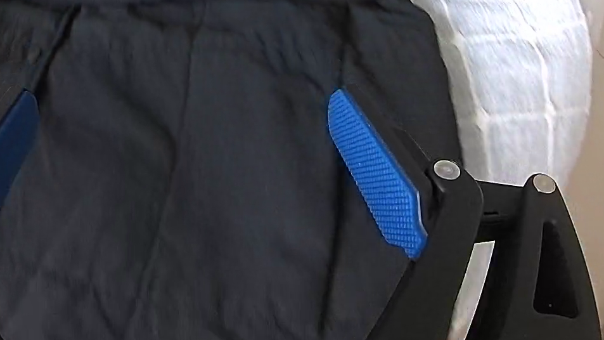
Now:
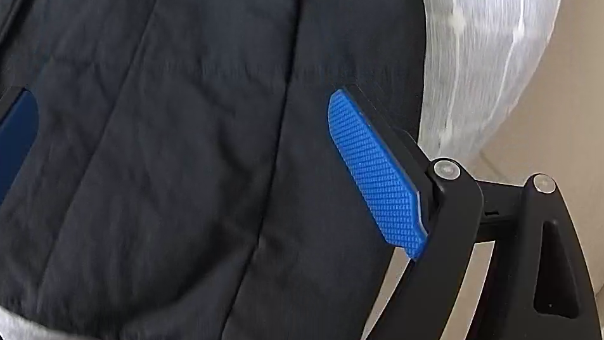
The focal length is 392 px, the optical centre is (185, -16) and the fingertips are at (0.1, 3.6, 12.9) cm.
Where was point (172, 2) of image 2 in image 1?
[182, 227]
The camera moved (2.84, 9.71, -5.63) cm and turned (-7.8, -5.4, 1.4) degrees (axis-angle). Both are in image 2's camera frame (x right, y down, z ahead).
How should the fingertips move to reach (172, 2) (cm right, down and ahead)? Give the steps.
Same point in image 1: (182, 227)
Lens distortion: too large to triangulate
Depth ≈ 25.9 cm
Right of the camera = (x − centre x) × depth / focal length = (172 − 185) × 25.9 / 392 = -0.9 cm
Down from the camera = (y − centre y) × depth / focal length = (2 − (-16)) × 25.9 / 392 = 1.2 cm
From the fingertips = (right, down, depth) − fingertips = (-0.9, 1.2, 25.9) − (0.1, 3.6, 12.9) = (-1.0, -2.4, 13.0) cm
Would closing now pinch that exact spot? no
